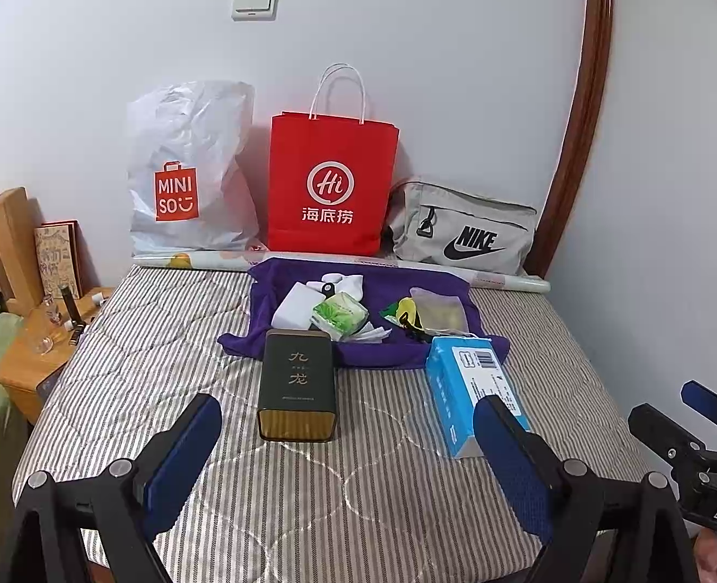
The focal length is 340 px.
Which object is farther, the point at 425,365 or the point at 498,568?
the point at 425,365

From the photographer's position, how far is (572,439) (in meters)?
0.385

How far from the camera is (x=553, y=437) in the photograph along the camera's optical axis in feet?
1.266

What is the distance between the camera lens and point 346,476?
31.6cm

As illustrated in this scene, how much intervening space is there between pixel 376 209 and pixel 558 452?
0.528 metres

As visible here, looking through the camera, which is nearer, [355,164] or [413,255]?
[355,164]

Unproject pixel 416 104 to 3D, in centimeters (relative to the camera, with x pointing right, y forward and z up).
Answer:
(12.9, 63.9, 40.7)

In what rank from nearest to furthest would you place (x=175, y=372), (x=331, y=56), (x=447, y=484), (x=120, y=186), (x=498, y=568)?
(x=498, y=568)
(x=447, y=484)
(x=175, y=372)
(x=331, y=56)
(x=120, y=186)

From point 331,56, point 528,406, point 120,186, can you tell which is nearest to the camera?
point 528,406

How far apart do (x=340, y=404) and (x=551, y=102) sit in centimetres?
84.4

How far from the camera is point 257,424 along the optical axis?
34.9 centimetres

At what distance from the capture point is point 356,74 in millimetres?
587

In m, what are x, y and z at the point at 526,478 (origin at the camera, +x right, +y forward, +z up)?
(0.046, 0.071, -0.049)

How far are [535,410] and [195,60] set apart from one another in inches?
35.16

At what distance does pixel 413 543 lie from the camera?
0.852 feet

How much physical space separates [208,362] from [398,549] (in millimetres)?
331

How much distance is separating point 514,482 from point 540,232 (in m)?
0.930

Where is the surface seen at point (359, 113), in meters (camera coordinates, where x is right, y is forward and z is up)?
(0.005, 0.637, 0.377)

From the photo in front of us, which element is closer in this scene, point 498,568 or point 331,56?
point 498,568

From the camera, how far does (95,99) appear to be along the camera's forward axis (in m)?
0.486

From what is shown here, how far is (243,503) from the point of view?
26.8 cm

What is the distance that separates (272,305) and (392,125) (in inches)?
17.03

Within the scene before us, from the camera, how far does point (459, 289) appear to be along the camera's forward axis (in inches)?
23.99
